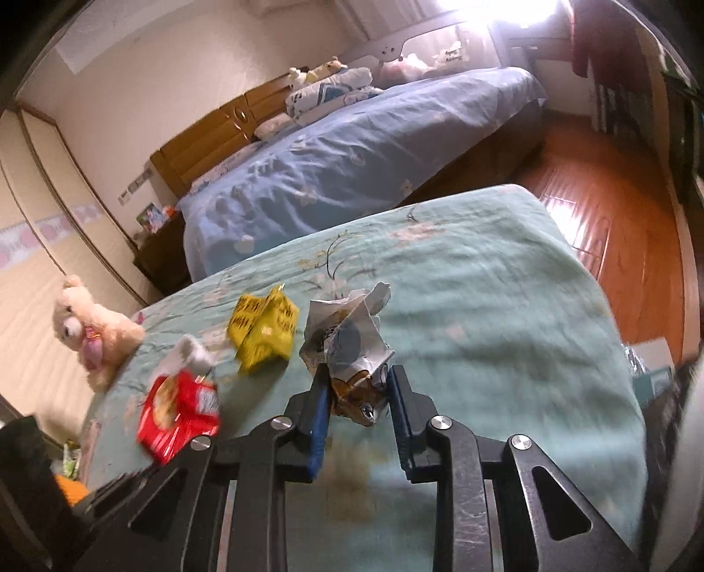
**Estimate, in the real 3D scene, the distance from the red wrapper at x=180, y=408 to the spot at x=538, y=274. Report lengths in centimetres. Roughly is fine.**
roughly 25 cm

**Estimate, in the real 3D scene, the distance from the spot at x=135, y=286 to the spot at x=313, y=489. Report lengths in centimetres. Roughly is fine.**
roughly 230 cm

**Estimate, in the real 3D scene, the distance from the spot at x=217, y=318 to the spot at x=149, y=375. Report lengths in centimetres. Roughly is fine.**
roughly 15 cm

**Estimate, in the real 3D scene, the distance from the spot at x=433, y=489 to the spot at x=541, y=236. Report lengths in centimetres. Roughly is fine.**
roughly 18 cm

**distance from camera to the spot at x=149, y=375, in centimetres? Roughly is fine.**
roughly 28 cm

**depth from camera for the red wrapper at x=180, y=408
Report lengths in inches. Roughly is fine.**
roughly 6 in

